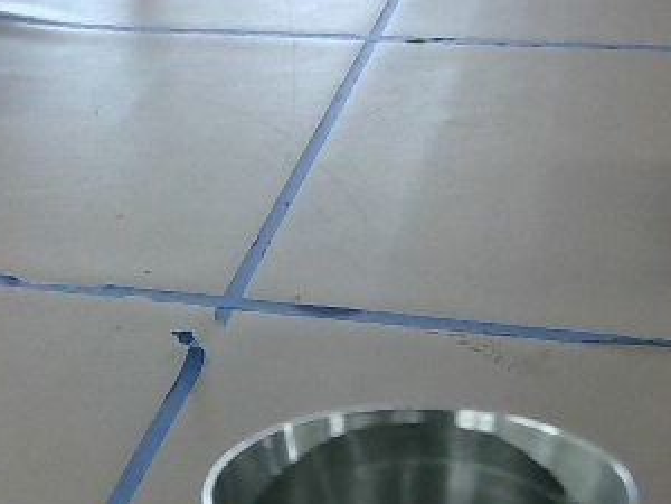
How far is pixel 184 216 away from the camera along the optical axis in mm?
670

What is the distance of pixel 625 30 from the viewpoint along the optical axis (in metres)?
0.902

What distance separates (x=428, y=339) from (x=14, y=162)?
0.360 metres

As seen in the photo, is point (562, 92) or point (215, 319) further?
point (562, 92)

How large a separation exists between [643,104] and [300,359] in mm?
380

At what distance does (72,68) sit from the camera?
0.893m

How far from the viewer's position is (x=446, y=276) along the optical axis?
597 mm

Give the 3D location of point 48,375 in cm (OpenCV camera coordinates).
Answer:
(-14.9, 6.4, 53.8)

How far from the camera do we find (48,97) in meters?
0.845

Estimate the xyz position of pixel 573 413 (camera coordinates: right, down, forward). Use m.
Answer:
(0.113, 0.077, 0.493)

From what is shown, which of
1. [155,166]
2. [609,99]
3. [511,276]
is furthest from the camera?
[609,99]

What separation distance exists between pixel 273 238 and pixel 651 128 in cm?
29.0

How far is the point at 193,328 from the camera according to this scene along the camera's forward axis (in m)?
0.568

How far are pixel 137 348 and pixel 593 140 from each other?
36.1 centimetres

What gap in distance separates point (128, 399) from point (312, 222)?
18.8 cm

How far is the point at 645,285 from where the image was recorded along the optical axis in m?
0.578

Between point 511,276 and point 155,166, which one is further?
point 155,166

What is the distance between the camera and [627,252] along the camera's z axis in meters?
0.607

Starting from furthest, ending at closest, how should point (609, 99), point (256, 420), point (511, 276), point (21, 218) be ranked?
point (609, 99) → point (21, 218) → point (511, 276) → point (256, 420)

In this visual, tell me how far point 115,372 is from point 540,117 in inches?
15.18

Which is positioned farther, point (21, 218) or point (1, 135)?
point (1, 135)

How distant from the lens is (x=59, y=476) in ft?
1.556

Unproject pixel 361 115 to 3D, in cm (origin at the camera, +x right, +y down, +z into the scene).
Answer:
(1.9, -10.2, 78.6)
